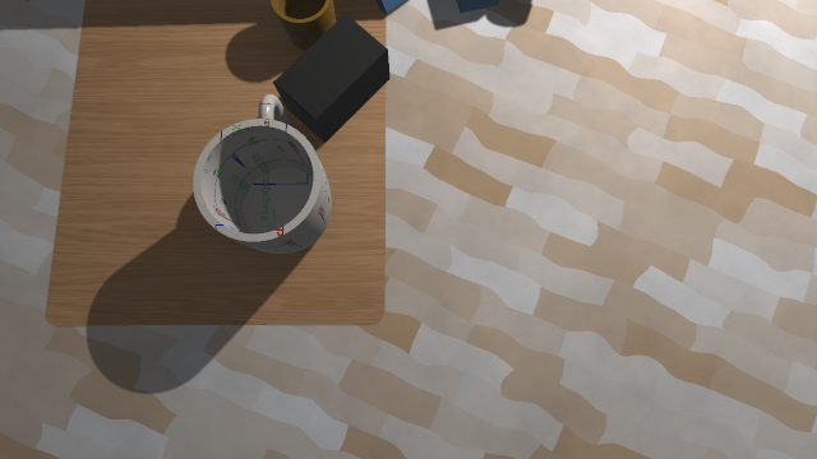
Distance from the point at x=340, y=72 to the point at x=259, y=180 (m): 0.103 m
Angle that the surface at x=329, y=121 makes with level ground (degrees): 90 deg
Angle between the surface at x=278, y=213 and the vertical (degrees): 90 deg
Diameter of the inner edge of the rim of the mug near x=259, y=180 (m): 0.070 m
